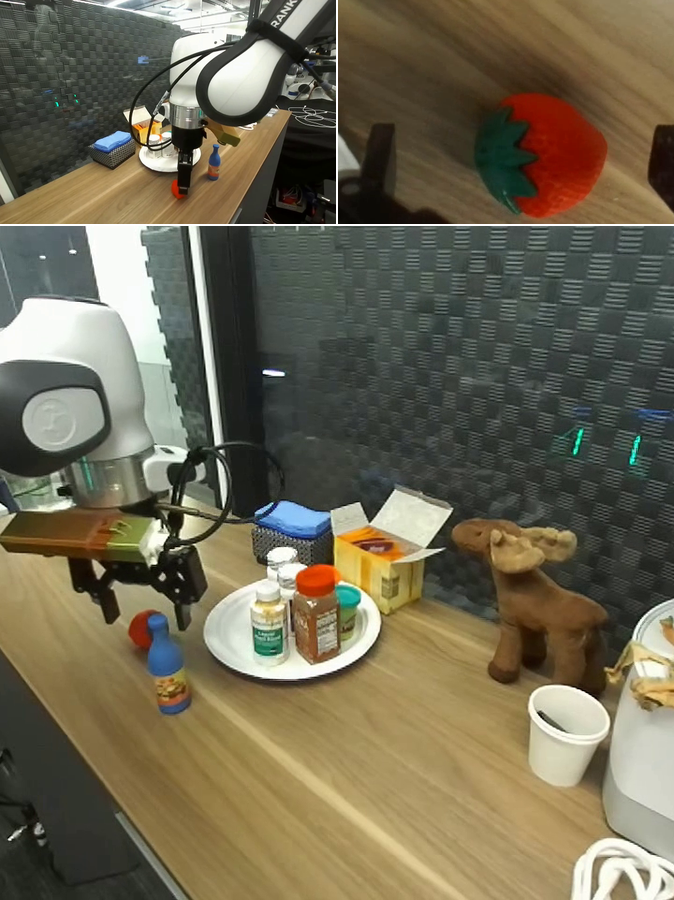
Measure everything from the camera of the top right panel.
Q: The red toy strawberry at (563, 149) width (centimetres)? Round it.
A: Best guess: 4 centimetres.
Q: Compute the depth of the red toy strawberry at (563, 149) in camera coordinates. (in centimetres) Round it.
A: Estimated at 16 centimetres.
